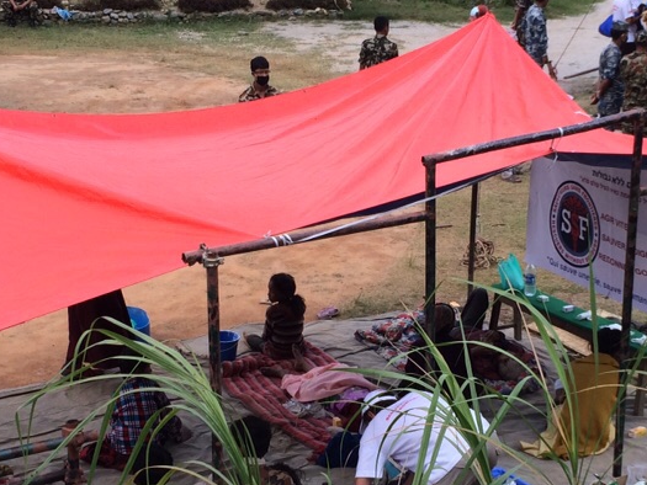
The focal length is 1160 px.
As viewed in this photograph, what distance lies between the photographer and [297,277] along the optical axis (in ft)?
31.0

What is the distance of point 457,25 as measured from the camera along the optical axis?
2159 cm

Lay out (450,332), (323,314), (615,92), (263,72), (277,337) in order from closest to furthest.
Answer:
(450,332) → (277,337) → (323,314) → (263,72) → (615,92)

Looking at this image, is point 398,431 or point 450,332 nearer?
point 398,431

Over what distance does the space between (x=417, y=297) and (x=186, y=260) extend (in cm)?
443

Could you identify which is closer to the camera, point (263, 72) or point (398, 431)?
point (398, 431)

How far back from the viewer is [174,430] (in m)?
6.38

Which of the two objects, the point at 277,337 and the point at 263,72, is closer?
the point at 277,337

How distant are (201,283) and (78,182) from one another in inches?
156

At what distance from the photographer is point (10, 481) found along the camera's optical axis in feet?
15.2

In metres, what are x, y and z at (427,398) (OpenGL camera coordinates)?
(0.41, -0.62, -4.59)

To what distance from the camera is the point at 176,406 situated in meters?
3.33

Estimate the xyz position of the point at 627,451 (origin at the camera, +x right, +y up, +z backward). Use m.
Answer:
(1.66, -1.14, -6.21)

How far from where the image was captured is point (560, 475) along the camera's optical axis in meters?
5.93

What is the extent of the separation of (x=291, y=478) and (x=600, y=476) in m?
1.60

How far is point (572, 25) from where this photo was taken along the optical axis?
22056 millimetres

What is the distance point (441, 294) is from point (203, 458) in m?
3.30

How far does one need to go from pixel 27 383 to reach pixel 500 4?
17.3 m

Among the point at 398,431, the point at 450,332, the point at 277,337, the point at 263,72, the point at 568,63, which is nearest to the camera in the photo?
the point at 398,431

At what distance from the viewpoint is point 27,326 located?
27.8ft

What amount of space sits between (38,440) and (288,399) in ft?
4.60

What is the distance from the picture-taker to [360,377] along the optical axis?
649 centimetres

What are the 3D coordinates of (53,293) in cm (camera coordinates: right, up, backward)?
(-114, -22, -495)
